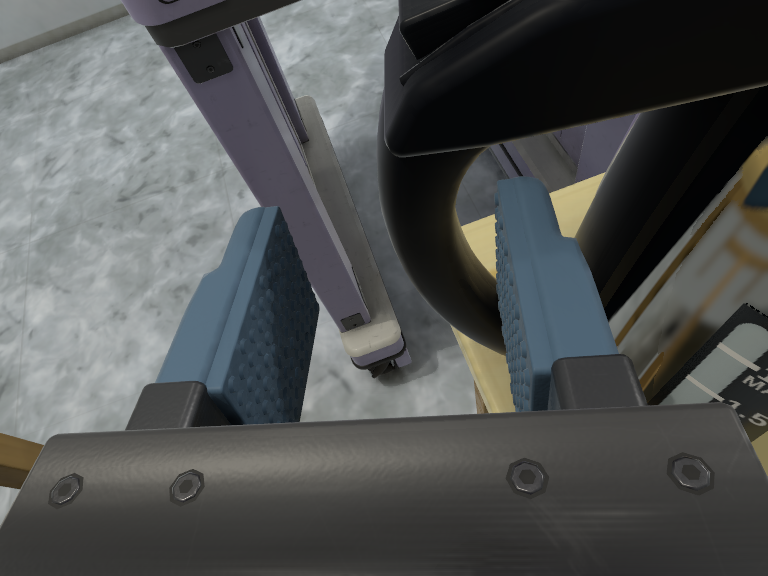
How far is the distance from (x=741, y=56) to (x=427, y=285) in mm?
102

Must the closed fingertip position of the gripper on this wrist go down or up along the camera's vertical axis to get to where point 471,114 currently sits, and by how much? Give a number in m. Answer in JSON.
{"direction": "up", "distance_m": 0.025}

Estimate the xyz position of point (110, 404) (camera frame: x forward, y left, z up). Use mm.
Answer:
(1172, 630, -268)

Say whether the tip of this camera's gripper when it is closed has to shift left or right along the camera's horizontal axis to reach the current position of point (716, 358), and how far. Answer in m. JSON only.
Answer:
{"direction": "right", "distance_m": 0.088}

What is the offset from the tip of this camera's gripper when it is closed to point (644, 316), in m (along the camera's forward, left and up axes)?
(0.026, -0.077, -0.018)

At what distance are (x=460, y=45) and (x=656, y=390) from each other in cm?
13.3

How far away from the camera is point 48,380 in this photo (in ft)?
4.054

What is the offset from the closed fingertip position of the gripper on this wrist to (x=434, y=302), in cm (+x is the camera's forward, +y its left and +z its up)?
(5.0, -1.5, -1.4)

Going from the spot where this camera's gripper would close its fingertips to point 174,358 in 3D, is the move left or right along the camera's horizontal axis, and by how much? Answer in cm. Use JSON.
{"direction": "left", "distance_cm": 4.1}

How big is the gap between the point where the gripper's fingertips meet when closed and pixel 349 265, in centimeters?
75.7

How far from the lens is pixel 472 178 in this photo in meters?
1.294

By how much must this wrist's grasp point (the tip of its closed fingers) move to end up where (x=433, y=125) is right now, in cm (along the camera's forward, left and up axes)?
(-2.8, -0.7, 2.4)

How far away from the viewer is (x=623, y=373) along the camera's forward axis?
0.073 m

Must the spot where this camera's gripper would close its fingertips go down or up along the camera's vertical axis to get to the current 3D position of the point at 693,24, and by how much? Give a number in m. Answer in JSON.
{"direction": "up", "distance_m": 0.034}

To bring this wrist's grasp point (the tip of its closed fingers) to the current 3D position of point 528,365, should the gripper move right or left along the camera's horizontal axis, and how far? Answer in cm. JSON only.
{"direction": "right", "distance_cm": 2.0}

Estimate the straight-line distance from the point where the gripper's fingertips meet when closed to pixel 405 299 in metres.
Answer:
1.032

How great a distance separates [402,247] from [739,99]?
3.37 inches

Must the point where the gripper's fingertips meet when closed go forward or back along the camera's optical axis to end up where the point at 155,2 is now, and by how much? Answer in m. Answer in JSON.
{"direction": "forward", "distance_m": 0.226}

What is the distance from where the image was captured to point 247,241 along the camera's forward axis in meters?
0.112

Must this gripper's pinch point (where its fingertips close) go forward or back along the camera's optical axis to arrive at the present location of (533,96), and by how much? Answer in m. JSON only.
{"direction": "back", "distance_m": 0.034}
